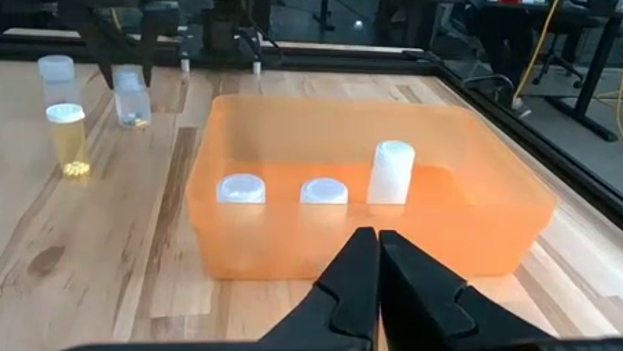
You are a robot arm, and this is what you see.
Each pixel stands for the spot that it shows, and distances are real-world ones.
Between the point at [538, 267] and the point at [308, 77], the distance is 0.47 m.
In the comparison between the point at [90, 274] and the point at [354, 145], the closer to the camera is the point at [90, 274].
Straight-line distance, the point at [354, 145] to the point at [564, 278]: 0.22 m.
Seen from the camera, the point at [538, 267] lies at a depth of 0.34 m.
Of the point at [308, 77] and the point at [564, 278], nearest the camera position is the point at [564, 278].
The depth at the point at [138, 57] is 0.48 m.
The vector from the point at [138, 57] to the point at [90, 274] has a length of 0.26 m.
